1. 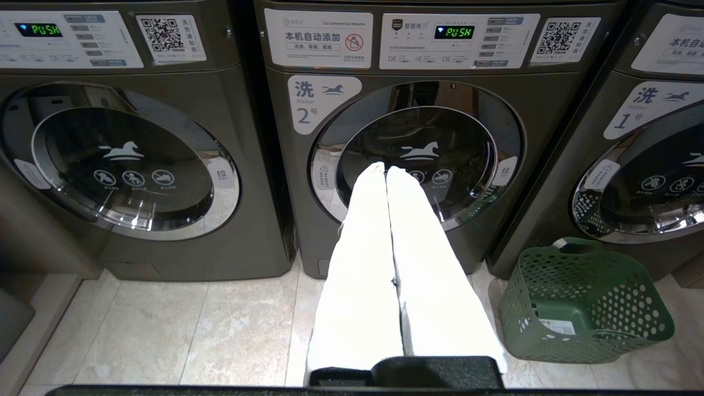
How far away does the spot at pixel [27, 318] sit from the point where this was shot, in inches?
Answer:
around 49 in
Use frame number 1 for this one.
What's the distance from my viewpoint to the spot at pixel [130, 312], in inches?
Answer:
around 52 in
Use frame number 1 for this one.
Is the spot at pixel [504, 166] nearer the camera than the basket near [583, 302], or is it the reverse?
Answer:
the spot at pixel [504, 166]
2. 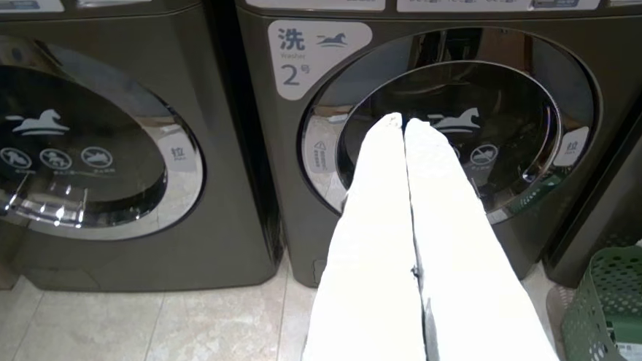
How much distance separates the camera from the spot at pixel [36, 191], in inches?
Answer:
around 41 in
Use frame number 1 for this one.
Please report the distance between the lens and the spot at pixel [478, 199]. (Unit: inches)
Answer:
around 41 in
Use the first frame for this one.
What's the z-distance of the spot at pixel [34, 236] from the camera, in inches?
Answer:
around 46 in
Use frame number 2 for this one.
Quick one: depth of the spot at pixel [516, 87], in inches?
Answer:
around 31 in
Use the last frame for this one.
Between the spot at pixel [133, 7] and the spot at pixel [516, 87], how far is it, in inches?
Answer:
around 24 in
